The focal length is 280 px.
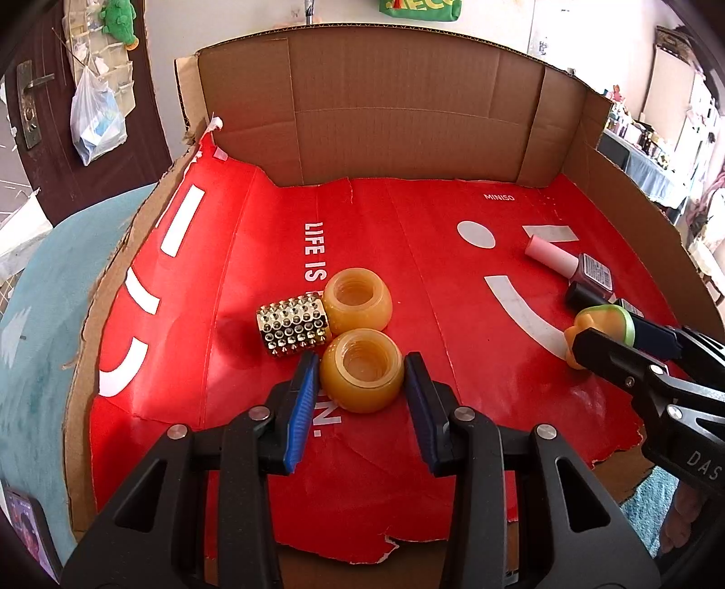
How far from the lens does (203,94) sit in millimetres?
147

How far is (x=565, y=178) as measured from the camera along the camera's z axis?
0.760ft

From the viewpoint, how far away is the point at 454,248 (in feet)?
0.597

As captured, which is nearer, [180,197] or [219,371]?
[219,371]

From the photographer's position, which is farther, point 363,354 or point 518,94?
point 518,94

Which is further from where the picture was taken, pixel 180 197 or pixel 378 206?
pixel 378 206

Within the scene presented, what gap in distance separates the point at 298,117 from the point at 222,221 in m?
0.100

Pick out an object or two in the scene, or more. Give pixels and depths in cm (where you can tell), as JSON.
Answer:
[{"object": "red MINISO sheet", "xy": [408, 227], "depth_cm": 19.3}, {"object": "shallow cardboard box", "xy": [385, 113], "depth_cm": 18.7}, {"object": "gold studded cylinder", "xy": [292, 324], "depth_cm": 11.8}, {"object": "teal cloth", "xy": [41, 317]}, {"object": "dark door", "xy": [27, 113]}]

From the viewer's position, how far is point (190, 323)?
0.114 metres

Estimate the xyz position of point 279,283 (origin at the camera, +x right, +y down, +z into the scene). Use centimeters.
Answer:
(-4.7, -0.4, 15.9)

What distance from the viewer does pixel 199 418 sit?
0.304ft

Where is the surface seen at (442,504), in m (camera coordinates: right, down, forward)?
(0.033, 0.087, 0.085)

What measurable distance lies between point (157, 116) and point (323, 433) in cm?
141.8

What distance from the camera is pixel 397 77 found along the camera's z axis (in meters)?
0.163

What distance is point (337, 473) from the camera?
0.319 ft

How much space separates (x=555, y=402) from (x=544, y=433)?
0.074 meters

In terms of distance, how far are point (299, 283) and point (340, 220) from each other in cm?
6.3

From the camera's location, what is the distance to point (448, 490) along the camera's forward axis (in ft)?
0.295
